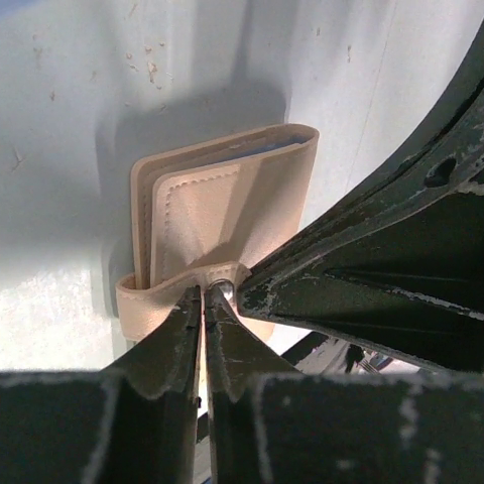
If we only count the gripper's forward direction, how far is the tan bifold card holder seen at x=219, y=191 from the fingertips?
~2.2 centimetres.
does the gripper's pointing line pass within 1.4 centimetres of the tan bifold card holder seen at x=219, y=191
No.
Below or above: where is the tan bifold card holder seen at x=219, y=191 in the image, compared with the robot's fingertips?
Above.
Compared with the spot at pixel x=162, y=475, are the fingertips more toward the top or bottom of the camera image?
Top.
